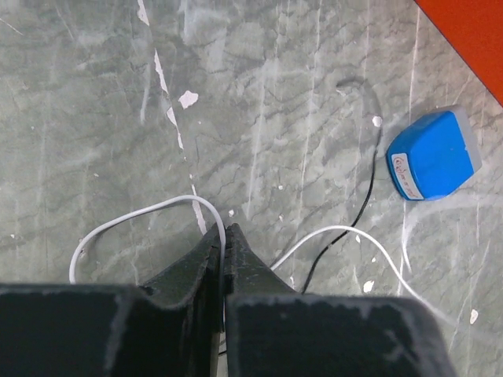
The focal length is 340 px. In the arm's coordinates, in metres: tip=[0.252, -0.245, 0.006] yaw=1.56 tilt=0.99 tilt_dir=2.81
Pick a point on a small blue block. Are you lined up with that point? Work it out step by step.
Small blue block: pixel (432, 156)
Where the gripper would land if lowered vertically: (220, 229)
Offset right in the image ~ 0.117 m
Offset up in the image ~ 0.038 m
Image right, in the arm's axes = (cos(yaw), sin(yaw)) = (cos(1.56), sin(1.56)) = (0.011, 1.000)
Image up, in the arm's axes = (-sin(yaw), cos(yaw)) = (-1.000, 0.011)
Move = offset right * image right + offset up * image up = 0.117 * (0.011, 1.000) + 0.038 * (-1.000, 0.011) = (-0.037, 0.117) m
New position = tip + move = (0.252, -0.245) + (-0.037, 0.117) = (0.215, -0.128) m
Distance to move = sqrt((-0.037)**2 + 0.117**2) = 0.123 m
Lined up (within 0.02 m)? 0.123 >= 0.02, so no
